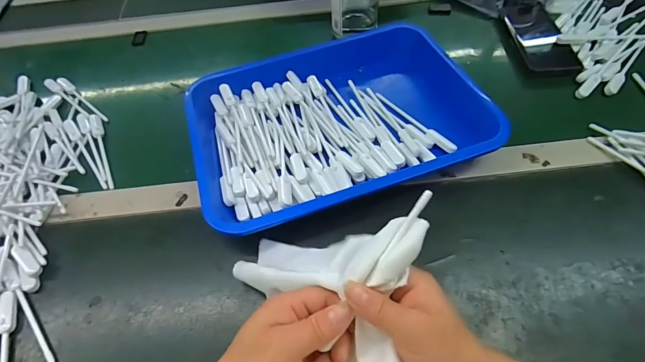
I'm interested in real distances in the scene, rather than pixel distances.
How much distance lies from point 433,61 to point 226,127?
0.995 ft

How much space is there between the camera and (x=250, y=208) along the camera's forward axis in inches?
15.30

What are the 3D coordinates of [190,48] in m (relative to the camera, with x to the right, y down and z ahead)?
(-0.240, -0.240, 0.613)

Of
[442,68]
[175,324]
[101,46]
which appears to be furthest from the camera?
[101,46]

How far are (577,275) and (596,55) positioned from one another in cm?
36.0

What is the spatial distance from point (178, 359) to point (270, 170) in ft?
0.717

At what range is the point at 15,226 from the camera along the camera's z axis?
0.387 m

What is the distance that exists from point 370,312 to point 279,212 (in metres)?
0.159

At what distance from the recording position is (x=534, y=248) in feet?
1.191

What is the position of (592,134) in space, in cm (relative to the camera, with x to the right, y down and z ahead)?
(34.9, -6.1, 44.0)

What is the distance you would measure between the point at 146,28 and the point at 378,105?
46.6 centimetres

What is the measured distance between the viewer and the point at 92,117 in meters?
0.502

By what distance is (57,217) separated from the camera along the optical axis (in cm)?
41.6

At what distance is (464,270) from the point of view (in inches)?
13.99

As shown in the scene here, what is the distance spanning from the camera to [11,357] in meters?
0.329

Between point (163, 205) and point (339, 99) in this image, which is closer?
point (163, 205)

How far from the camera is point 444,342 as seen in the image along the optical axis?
23.1cm

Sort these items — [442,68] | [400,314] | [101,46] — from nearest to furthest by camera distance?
[400,314] < [442,68] < [101,46]

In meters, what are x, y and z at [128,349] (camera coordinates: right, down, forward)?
(-0.190, 0.165, 0.329)

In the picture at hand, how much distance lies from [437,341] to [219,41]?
23.46 inches

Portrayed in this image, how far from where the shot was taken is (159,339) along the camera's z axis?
0.332 meters

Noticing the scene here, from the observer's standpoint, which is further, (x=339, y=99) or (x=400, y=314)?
(x=339, y=99)

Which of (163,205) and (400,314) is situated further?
(163,205)
